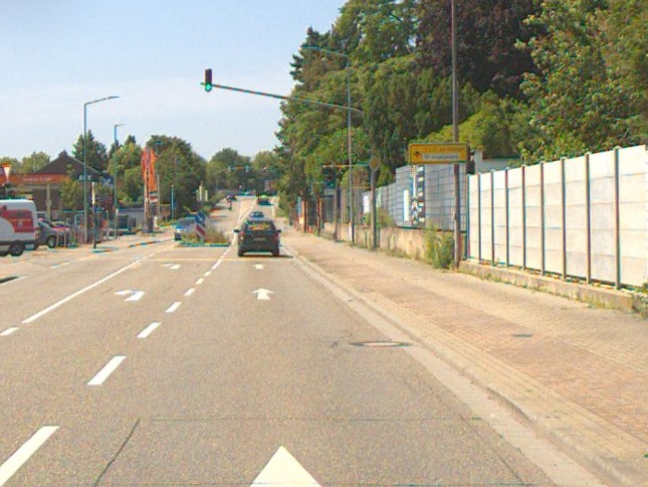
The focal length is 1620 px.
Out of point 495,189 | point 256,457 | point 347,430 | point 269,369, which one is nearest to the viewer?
point 256,457

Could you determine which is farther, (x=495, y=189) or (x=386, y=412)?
(x=495, y=189)

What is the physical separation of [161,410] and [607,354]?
5445 mm

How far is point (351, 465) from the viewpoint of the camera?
32.9 ft

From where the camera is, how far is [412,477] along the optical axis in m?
9.61

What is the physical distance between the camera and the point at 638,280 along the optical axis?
23.6m

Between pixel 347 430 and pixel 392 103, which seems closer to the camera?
pixel 347 430

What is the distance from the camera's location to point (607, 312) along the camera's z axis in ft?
74.3

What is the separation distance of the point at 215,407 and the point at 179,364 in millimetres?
3879

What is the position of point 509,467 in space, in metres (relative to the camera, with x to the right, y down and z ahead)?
(1.13, 1.29, 9.91)

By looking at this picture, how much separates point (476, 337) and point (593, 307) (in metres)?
5.11

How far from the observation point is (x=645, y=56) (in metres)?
21.0

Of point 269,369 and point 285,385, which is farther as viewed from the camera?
point 269,369

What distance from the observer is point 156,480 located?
9444 millimetres

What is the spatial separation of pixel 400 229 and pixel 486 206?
18479 mm

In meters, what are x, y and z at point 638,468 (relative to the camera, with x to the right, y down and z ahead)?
(1.80, 1.22, 9.34)

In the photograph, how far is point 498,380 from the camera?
566 inches

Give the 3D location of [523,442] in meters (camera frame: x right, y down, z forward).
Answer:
(1.36, 1.29, 11.11)

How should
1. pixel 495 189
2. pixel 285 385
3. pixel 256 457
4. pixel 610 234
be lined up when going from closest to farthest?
pixel 256 457
pixel 285 385
pixel 610 234
pixel 495 189

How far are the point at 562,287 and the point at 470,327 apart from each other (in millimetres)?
7456

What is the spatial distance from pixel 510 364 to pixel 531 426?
154 inches

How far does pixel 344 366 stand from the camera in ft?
53.2

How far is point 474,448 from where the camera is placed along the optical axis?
10.7 metres
